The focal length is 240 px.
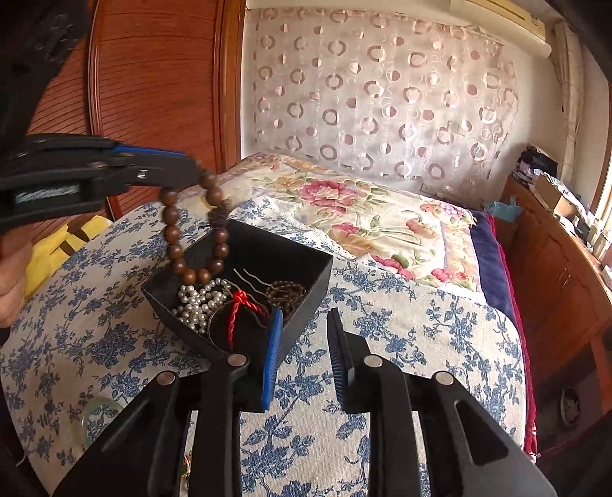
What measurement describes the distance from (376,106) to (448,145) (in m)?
0.654

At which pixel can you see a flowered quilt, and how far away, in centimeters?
(383,226), 92.1 centimeters

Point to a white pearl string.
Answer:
(195,302)

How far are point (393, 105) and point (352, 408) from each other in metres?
1.991

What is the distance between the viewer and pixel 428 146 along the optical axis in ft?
5.090

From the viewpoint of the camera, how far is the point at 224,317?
0.213m

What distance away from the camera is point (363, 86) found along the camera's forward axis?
144.9 centimetres

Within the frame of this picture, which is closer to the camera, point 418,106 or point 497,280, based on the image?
point 497,280

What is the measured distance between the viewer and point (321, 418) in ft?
0.502

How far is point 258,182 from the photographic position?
1.109 metres

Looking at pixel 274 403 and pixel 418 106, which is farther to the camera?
pixel 418 106

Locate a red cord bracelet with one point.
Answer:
(240,296)

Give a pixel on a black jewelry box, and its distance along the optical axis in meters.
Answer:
(306,298), 0.176 meters

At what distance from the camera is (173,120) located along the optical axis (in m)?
0.822

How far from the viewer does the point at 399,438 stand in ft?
0.141

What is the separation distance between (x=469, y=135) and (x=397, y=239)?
137.3 cm

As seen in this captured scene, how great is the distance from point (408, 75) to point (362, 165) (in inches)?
35.99

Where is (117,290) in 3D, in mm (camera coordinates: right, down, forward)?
(-240, 41, 229)

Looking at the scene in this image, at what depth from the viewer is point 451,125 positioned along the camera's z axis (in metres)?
1.351

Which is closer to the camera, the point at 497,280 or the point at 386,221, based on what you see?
the point at 497,280

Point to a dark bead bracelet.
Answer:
(287,293)

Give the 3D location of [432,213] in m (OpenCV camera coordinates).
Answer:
(0.632, -0.220, 1.031)

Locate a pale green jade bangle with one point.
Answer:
(98,415)
